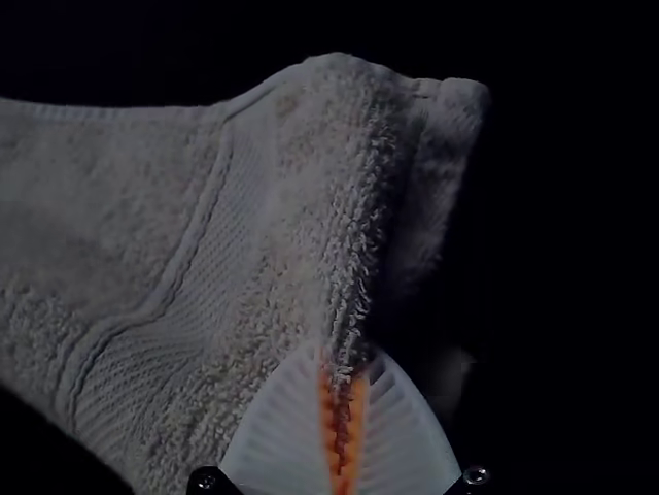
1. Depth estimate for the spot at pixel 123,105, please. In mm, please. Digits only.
218
